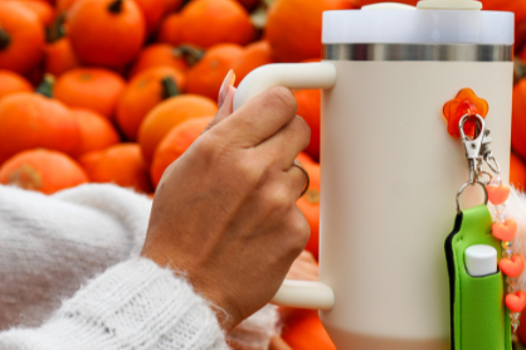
What's the range from the camera to the point at (393, 257)?
=> approx. 57 cm
What's the camera's distance to the stainless steel tumbler band?
=> approx. 57 cm
Next, the distance between the stainless steel tumbler band seen at (418, 52) and the tumbler handle seen at (293, 79).
=> approx. 7 cm
I want to know how far the tumbler handle is from the camera.
=> approx. 60 cm
Could you work out the distance between the point at (498, 88) and the point at (393, 257)?
=> approx. 10 cm
